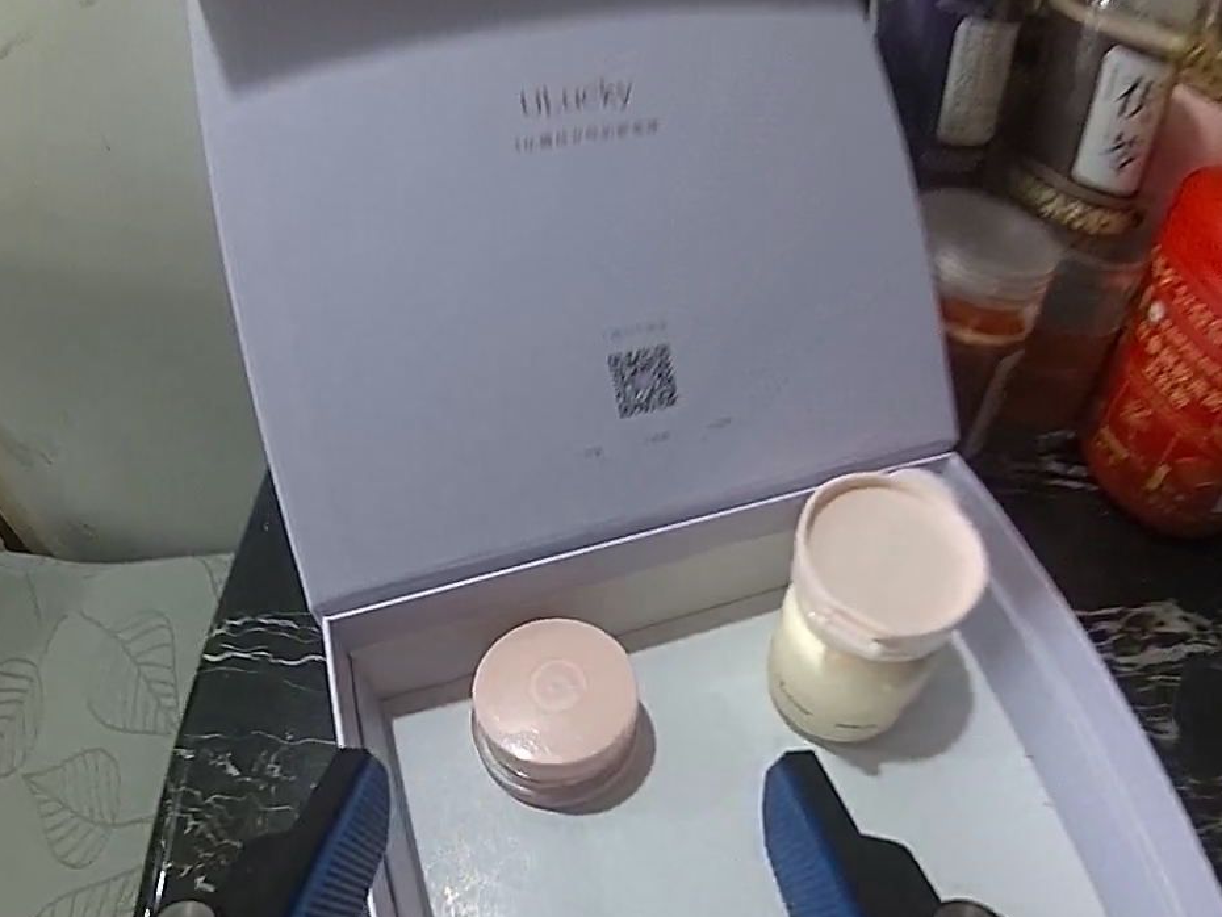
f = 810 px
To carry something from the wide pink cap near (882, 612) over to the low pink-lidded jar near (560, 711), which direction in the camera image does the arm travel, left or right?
left
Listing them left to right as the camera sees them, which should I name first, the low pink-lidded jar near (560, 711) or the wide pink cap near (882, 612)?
the low pink-lidded jar
